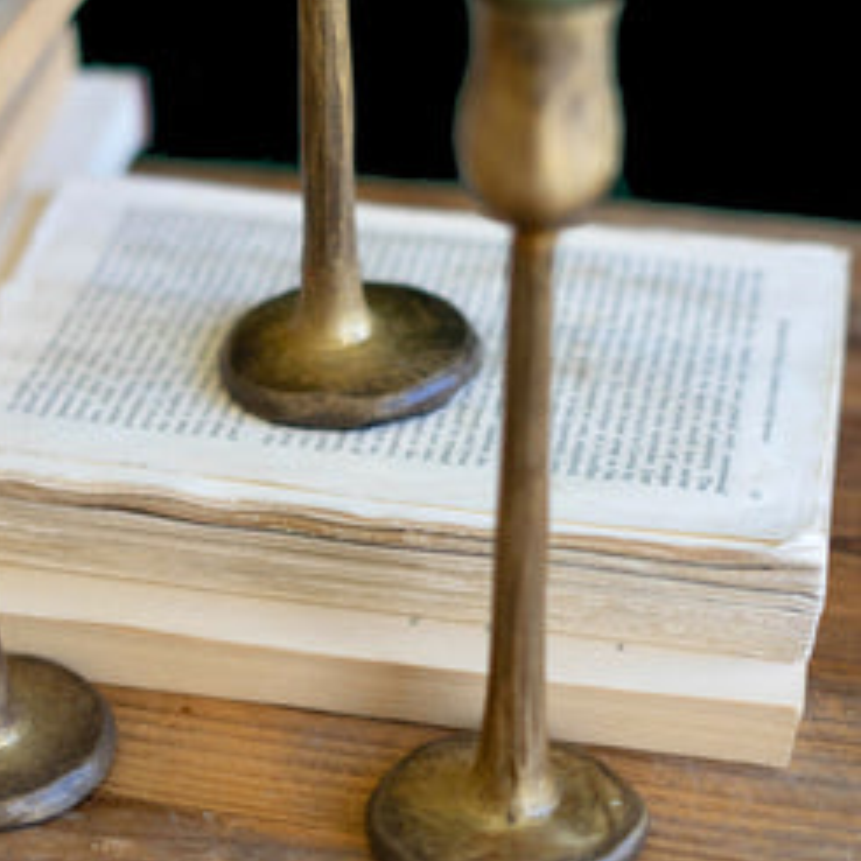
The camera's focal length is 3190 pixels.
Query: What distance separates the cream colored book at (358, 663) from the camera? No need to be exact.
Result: ~64 cm
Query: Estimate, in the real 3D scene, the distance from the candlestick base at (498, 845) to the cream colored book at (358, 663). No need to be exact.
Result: ~6 cm
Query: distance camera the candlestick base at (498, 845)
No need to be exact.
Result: ~60 cm
